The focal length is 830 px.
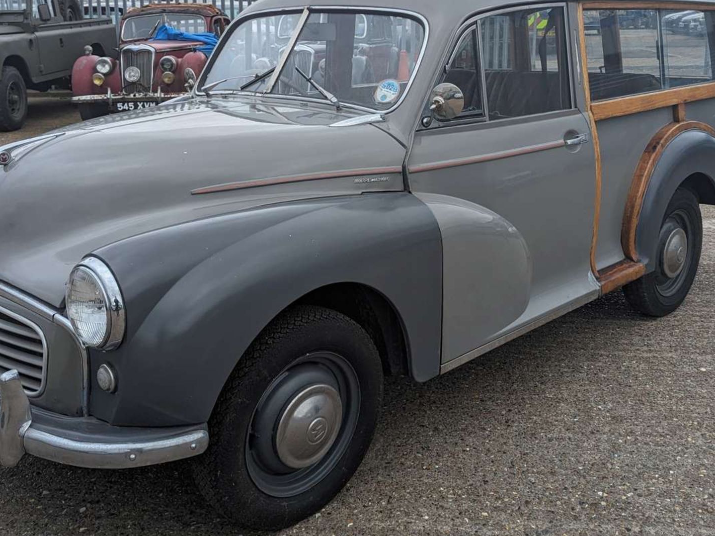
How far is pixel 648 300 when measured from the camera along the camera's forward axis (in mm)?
4520

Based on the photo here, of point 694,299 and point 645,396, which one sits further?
point 694,299

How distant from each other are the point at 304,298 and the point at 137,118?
1242 millimetres

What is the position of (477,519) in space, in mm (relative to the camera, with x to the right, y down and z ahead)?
(406, 853, 2880)

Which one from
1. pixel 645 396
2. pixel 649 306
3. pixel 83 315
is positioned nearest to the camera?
pixel 83 315

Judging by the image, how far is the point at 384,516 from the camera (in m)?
2.90

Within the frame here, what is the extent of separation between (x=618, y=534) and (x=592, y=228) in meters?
1.58

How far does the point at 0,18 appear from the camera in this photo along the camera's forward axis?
11.4 m

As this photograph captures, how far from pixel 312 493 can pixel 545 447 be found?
1.02m

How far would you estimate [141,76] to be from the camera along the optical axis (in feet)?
34.3

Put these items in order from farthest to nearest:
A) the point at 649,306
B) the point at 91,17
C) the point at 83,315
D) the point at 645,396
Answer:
the point at 91,17
the point at 649,306
the point at 645,396
the point at 83,315

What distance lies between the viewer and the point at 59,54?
39.7ft

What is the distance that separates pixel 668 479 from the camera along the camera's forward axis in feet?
10.3

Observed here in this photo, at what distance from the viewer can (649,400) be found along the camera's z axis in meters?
3.73

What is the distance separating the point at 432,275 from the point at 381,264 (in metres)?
0.29

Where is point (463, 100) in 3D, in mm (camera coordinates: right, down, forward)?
(413, -656, 3266)

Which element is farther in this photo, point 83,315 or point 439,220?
point 439,220

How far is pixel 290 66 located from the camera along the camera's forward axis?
3629 millimetres

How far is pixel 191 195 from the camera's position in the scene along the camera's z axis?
9.25 feet

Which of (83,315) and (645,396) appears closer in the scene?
(83,315)

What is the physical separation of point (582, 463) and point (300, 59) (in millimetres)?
2030

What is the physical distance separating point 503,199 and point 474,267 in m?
0.40

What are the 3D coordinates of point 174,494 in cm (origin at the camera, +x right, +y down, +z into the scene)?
(-66, 82, 303)
